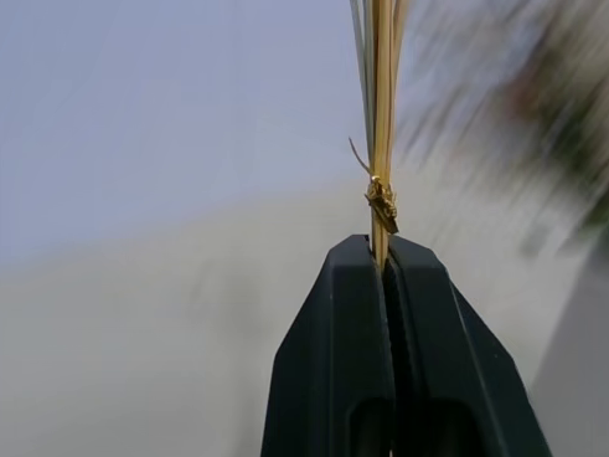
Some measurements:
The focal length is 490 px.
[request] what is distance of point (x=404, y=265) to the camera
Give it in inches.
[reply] about 3.0 in
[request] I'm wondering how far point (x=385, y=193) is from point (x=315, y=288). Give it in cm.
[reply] about 2.6 cm
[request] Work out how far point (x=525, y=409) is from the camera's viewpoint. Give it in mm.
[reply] about 59 mm
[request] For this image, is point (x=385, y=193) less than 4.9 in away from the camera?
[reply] yes
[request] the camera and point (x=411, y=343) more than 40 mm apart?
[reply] yes
